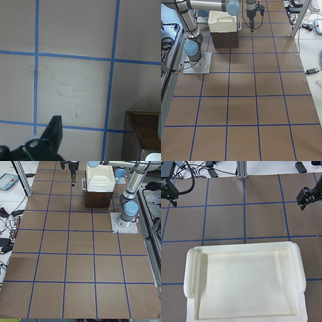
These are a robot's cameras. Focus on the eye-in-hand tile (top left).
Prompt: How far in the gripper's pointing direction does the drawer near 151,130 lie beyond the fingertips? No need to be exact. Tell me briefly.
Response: About 9 inches, forward only.

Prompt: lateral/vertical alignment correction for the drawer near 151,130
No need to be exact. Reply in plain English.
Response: Needs 5 inches to the right and 6 inches down to point at the drawer near 151,130.

